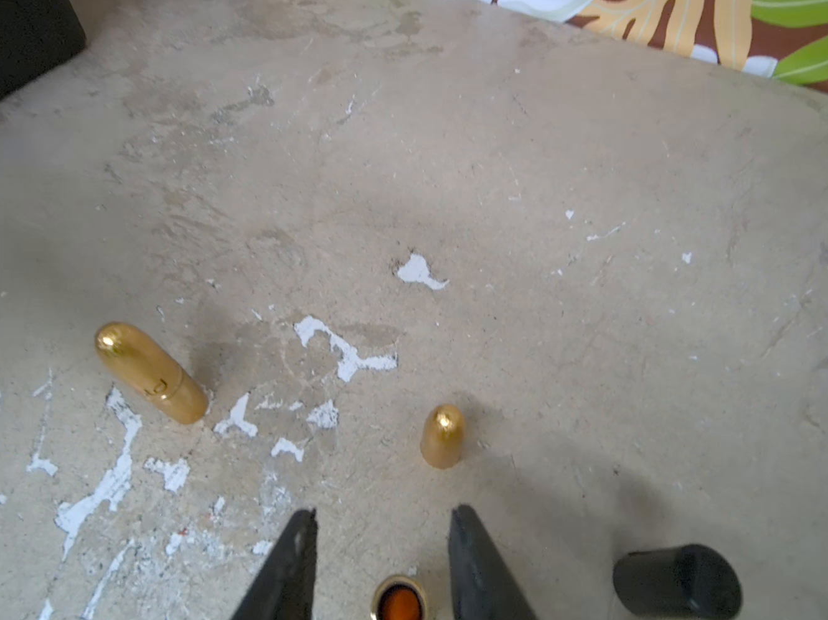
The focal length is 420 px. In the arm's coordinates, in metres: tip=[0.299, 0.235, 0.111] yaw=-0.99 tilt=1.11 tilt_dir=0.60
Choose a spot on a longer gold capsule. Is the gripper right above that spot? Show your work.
Longer gold capsule: at (135, 359)
Spot straight below the gripper: (389, 576)
Error right in the picture ≈ -0.099 m
Error up in the picture ≈ 0.061 m
Picture right, in the arm's axes = (cos(yaw), sin(yaw)) = (cos(-0.99), sin(-0.99)) = (0.549, -0.836)
Picture up, in the arm's axes = (-sin(yaw), cos(yaw)) = (0.836, 0.549)
Move = error right × picture right + error up × picture up = -0.099 × (0.549, -0.836) + 0.061 × (0.836, 0.549) = (-0.003, 0.116) m
Target = tip + move = (0.299, 0.235) + (-0.003, 0.116) = (0.296, 0.351) m
Length of the move = √((-0.003)² + 0.116²) = 0.116 m
Lined up (within 0.02 m)? 0.116 ≥ 0.02, so no
